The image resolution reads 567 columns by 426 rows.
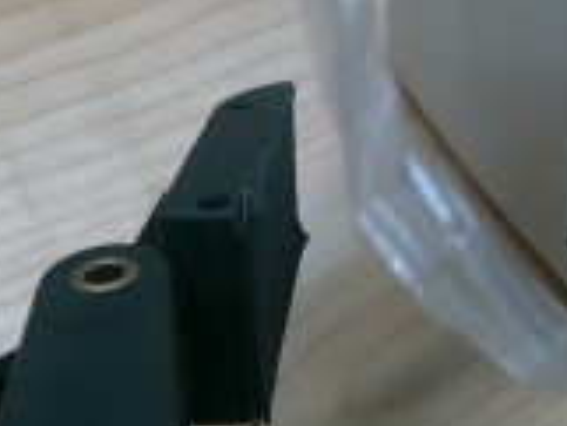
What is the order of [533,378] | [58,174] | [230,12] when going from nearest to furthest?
1. [533,378]
2. [58,174]
3. [230,12]

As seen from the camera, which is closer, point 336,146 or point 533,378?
point 533,378

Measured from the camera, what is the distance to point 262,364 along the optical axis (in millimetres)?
85

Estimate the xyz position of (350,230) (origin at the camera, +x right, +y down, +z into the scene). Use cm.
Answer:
(1.3, 0.3, 14.9)

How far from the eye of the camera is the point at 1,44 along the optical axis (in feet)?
0.565

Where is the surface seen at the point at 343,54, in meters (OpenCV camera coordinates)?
(0.014, -0.037, 0.175)

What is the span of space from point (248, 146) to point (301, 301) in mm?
59

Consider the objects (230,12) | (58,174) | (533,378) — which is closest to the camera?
(533,378)

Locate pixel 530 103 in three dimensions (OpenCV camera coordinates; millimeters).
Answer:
(43, -19, 127)

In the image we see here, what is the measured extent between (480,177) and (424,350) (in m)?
0.043

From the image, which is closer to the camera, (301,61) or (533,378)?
(533,378)

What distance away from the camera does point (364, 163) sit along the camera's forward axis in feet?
0.533

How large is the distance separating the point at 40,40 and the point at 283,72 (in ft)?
0.176

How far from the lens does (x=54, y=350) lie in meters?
0.066

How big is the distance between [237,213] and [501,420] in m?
0.079

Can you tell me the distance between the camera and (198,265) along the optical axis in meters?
0.079

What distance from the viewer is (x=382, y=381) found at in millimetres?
137

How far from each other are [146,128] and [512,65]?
77 mm

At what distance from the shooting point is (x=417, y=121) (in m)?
0.175

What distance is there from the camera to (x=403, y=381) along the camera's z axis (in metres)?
0.137

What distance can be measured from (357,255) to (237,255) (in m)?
0.071

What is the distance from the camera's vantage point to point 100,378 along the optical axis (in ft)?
0.205
